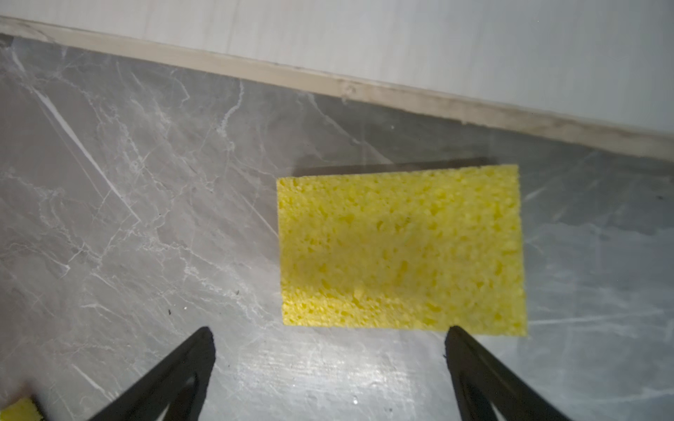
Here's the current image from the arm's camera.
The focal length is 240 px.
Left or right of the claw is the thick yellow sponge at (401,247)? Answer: Pretty sure it's right.
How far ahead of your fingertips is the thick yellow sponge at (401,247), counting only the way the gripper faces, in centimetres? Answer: I'd say 3.9 cm.
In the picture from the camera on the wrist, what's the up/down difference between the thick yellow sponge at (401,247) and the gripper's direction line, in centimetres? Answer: About 1.4 cm up.
